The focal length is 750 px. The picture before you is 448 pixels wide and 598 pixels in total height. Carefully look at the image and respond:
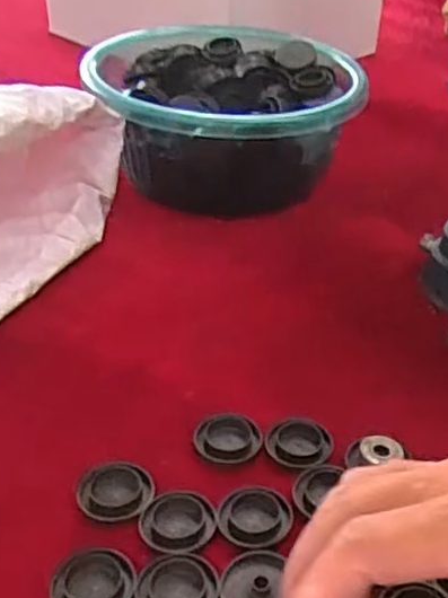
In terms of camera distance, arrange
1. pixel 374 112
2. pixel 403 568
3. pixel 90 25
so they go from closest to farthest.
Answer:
pixel 403 568 → pixel 374 112 → pixel 90 25

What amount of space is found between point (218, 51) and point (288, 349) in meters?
0.308

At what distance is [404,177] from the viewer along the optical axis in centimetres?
64.6

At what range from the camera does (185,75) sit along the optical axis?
1.974 feet

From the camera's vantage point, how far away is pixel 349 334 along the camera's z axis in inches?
17.62

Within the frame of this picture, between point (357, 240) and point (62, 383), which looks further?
point (357, 240)

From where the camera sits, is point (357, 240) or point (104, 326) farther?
point (357, 240)

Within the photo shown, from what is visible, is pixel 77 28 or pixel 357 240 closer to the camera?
pixel 357 240

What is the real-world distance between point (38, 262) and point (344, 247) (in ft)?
0.682

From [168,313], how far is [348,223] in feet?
0.564

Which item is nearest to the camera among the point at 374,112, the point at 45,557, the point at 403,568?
the point at 403,568

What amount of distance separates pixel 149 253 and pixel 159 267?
0.018 m

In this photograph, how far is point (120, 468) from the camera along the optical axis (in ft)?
1.166

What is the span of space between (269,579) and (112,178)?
0.307 metres

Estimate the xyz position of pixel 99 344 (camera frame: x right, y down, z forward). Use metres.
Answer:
(-0.071, 0.027, 0.442)

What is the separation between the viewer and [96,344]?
443 mm

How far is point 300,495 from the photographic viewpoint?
0.346 m

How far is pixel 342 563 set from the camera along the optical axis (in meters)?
0.224

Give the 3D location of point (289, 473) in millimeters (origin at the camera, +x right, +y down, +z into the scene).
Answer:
(32, 84, 358)

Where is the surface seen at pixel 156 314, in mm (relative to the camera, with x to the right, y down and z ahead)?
(-41, 10, 465)

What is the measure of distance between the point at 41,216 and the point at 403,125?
0.370 metres

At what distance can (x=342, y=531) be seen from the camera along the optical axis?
0.232 metres

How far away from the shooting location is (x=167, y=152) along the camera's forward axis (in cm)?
53.5
